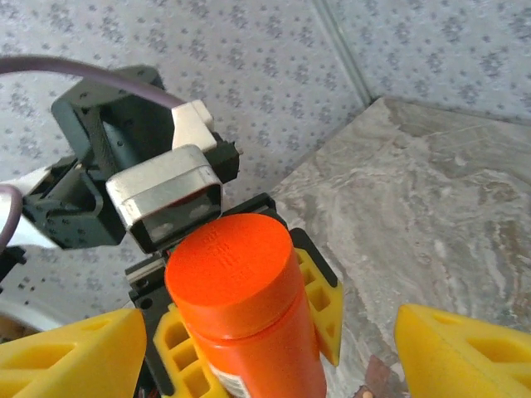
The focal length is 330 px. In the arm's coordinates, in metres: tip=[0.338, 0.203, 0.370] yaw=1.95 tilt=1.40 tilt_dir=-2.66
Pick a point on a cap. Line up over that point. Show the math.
Cap: at (228, 278)
Going straight down, the gripper lands: below the image
Error right in the image ≈ -0.013 m
Error up in the image ≈ 0.018 m
Image right, in the arm's axes = (cos(yaw), sin(yaw)) = (cos(1.95), sin(1.95)) = (-0.370, 0.929)
Image up, in the arm's axes = (-sin(yaw), cos(yaw)) = (-0.929, -0.370)
Move = error right × image right + error up × image up = -0.013 × (-0.370, 0.929) + 0.018 × (-0.929, -0.370) = (-0.012, -0.019) m
Goal = tip + move = (0.338, 0.203) + (-0.012, -0.019) = (0.326, 0.184) m
Length of the move = √((-0.012)² + (-0.019)²) = 0.022 m
Lined up before the move (within 0.02 m)? 0.022 ≥ 0.02, so no
